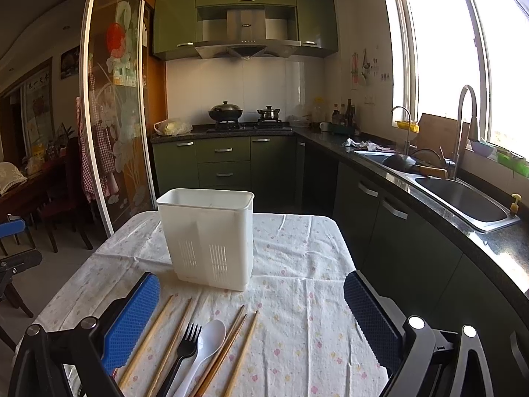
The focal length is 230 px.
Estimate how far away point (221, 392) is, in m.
0.208
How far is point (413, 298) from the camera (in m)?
0.500
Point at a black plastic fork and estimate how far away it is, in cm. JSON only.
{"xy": [175, 366], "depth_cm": 23.3}
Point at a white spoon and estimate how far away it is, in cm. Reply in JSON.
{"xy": [198, 366], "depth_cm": 23.9}
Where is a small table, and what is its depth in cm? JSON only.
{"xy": [298, 249], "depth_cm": 47.3}
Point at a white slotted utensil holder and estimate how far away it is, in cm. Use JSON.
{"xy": [209, 238], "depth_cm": 32.7}
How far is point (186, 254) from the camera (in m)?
0.356
